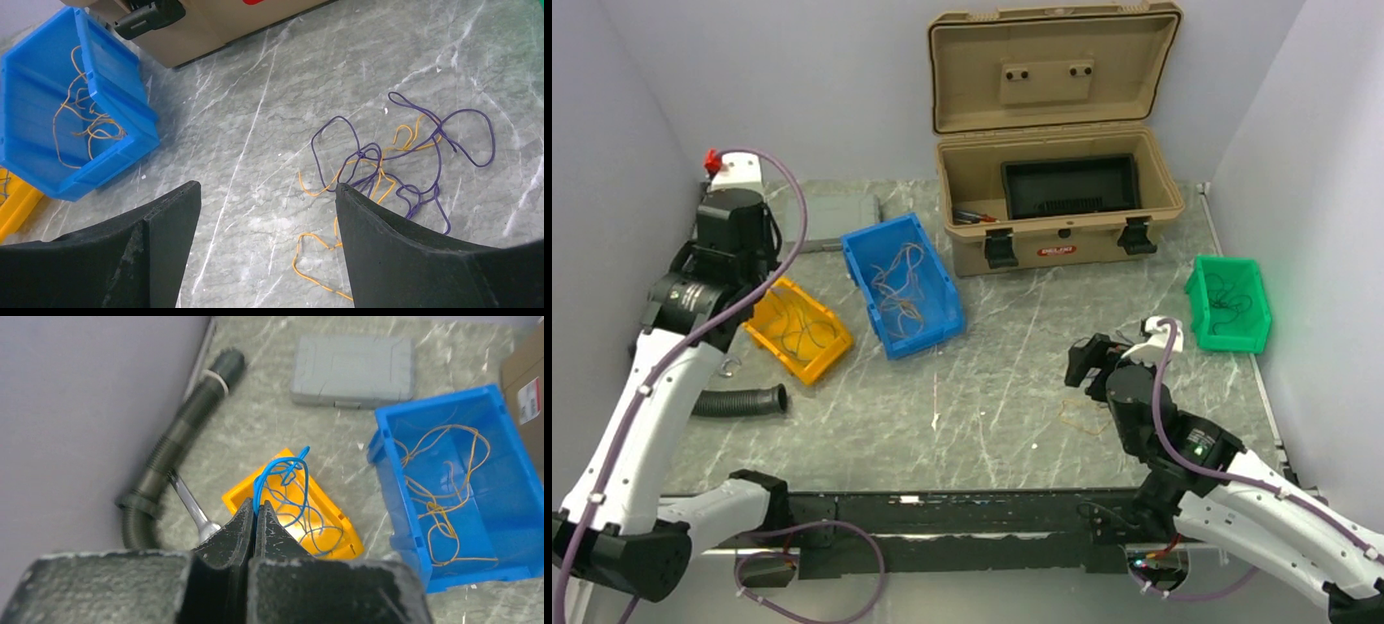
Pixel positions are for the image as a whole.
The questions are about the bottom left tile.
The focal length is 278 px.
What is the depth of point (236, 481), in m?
0.483
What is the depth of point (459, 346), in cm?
48.6
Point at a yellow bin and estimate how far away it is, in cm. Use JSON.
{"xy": [343, 531], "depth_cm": 39.8}
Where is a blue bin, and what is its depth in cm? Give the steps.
Position in the image: (384, 444)
Edge pixels: (439, 396), (478, 582)
Apparent span = √((478 − 439)² + (582 − 396)²) = 190 px
Actual span ≈ 24.0 cm
Depth = focal length × actual span ÷ apparent span = 278 × 24.0 ÷ 190 = 35.1 cm
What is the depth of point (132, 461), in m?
0.477
